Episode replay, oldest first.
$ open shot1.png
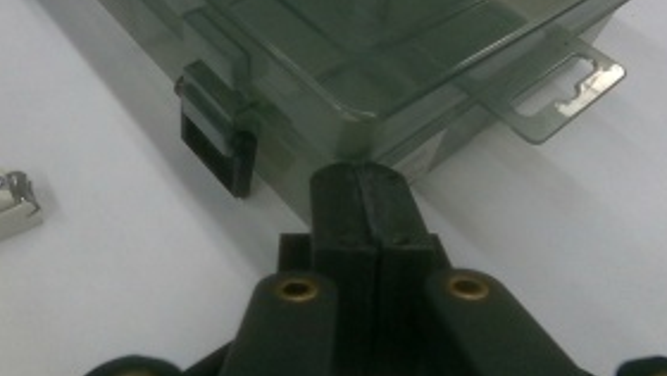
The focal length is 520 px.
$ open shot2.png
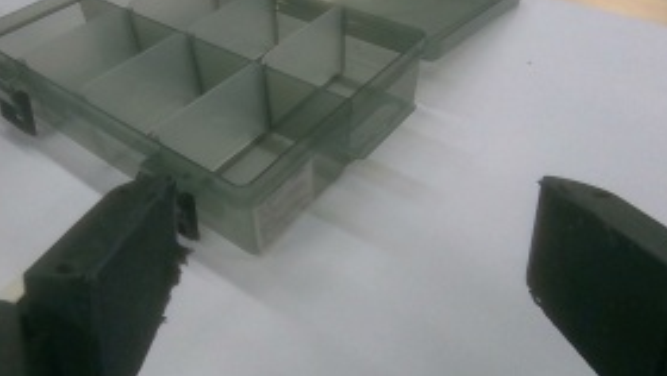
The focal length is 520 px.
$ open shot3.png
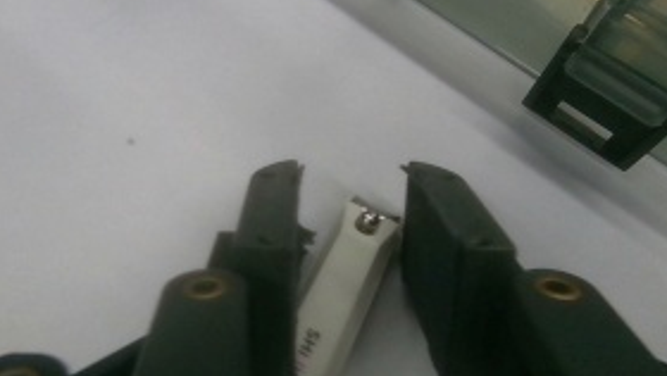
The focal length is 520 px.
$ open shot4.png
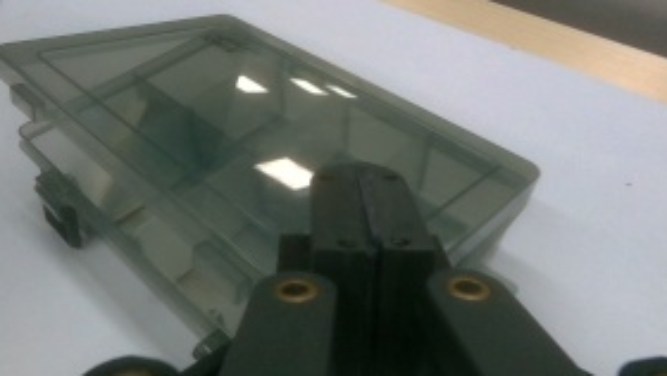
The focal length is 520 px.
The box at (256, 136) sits 0.250m from the camera.
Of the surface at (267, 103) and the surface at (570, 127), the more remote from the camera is the surface at (570, 127).
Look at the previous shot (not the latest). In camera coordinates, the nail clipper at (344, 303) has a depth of 0.091m.
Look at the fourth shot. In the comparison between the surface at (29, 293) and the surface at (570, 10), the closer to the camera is the surface at (29, 293).
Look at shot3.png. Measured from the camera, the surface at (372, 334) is 0.105m away.
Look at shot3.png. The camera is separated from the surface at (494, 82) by 0.131m.
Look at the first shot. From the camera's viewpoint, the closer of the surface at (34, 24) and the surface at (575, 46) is the surface at (575, 46).
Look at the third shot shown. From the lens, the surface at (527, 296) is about 0.065m away.
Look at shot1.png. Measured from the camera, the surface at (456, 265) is 0.144m away.
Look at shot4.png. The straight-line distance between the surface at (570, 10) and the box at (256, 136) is 1.873m.
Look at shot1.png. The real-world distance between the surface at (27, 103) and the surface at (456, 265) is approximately 0.137m.
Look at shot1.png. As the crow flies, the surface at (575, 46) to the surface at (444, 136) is 0.048m.
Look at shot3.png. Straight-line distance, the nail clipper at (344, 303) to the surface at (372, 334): 0.017m.
